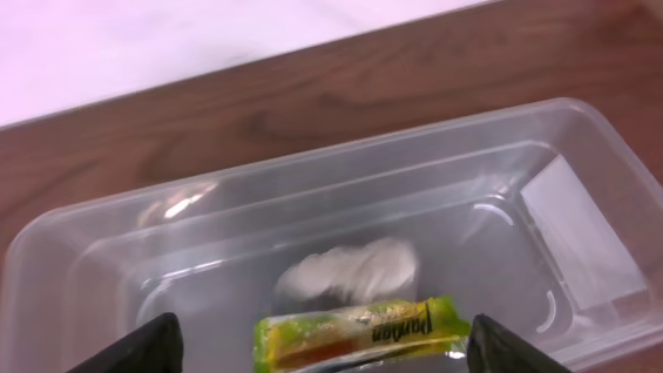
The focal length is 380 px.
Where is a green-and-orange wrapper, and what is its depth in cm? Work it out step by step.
Pixel: (358, 338)
Opposite edges: (254, 361), (459, 317)
Apparent size = √((459 - 254)² + (361 - 317)²) = 210 px
Real size ≈ 13.4 cm
Depth = focal length × real size / apparent size = 380 × 13.4 / 210 = 24.2 cm
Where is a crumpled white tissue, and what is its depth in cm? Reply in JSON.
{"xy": [347, 270], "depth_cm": 26.1}
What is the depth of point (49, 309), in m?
0.174
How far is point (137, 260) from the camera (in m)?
0.235
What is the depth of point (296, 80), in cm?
36.5
